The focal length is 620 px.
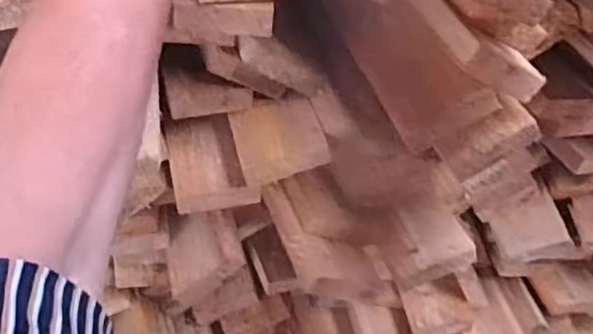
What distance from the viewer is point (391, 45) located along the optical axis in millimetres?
453

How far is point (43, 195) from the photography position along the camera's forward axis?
0.226m

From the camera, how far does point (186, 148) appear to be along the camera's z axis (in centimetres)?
47.7

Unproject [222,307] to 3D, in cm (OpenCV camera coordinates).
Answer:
(-7.2, 13.5, 60.2)

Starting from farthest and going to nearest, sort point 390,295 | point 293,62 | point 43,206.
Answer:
1. point 390,295
2. point 293,62
3. point 43,206

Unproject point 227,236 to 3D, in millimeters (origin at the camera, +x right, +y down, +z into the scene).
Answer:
(-55, 54, 491)

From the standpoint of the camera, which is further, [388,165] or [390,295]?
[390,295]

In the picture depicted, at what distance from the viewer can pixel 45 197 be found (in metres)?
0.226

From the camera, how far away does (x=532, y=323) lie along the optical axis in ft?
2.126

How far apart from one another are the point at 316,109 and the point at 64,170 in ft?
0.809

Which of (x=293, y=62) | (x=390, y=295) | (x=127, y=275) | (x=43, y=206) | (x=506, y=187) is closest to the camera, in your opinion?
(x=43, y=206)

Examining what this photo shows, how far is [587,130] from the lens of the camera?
551 mm

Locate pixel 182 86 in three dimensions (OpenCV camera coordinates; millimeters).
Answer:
(-84, -60, 451)

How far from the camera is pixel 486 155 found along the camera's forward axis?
0.411m

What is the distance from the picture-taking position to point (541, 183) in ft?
2.040

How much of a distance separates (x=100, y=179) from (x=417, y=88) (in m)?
0.236

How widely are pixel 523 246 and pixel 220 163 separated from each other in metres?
0.314

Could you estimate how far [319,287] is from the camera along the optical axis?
423 millimetres

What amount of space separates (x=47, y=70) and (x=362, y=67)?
259 mm

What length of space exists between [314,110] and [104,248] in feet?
0.749

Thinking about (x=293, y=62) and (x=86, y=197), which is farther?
(x=293, y=62)

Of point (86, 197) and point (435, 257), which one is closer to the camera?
point (86, 197)

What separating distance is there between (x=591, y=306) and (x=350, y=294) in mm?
370
